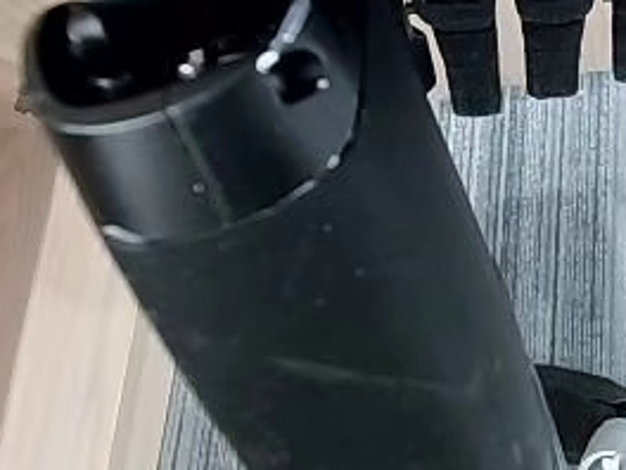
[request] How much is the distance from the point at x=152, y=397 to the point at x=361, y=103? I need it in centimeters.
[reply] 64.2 cm
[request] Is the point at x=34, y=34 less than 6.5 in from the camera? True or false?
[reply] true
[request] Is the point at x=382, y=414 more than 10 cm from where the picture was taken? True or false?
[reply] false
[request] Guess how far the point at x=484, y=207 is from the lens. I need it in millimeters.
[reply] 617 mm
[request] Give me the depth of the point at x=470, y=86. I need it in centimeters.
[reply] 14.9 cm
